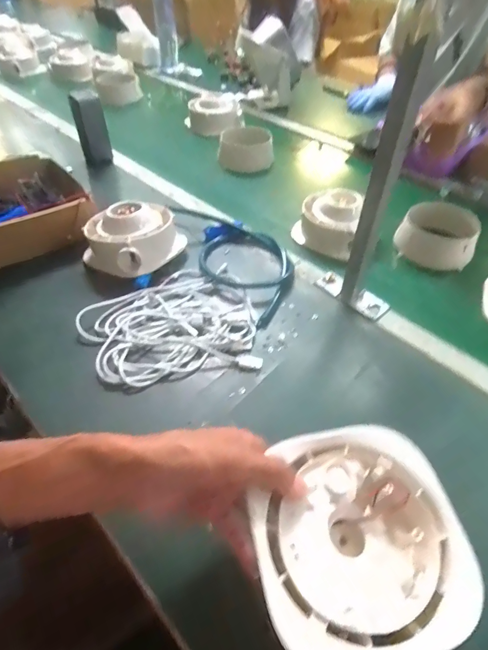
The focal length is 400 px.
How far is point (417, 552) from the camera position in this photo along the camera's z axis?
275 millimetres

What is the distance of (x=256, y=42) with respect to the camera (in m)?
1.030

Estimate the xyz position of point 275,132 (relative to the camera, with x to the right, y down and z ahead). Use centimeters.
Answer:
(8.2, -49.6, 101.8)

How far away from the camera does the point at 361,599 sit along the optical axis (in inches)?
9.96

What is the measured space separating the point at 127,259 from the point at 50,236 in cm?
16.3

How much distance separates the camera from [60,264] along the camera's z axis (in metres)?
0.628

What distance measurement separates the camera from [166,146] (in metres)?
1.080

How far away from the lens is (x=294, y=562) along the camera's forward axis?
0.256m

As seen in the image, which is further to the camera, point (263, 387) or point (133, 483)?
point (263, 387)

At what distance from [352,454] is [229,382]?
7.65 inches

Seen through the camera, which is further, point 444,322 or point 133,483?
point 444,322

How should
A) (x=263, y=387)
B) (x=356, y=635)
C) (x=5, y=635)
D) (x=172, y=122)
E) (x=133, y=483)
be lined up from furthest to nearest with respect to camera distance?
(x=172, y=122) → (x=5, y=635) → (x=263, y=387) → (x=133, y=483) → (x=356, y=635)

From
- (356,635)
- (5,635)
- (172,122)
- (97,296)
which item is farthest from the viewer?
(172,122)

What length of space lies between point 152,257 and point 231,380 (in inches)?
9.31

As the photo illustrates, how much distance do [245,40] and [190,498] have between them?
3.902 feet

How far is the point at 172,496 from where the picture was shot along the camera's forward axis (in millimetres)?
290

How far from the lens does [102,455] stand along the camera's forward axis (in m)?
0.277

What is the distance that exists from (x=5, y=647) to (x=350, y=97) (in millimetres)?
1530

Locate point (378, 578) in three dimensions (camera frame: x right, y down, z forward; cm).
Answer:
(9.2, 17.4, 27.1)

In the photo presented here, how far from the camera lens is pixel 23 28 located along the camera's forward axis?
1.675 m

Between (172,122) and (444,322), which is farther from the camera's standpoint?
(172,122)

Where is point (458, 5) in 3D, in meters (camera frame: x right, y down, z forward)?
(0.495, -0.740, 0.916)

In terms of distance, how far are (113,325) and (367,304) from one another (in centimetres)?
34.9
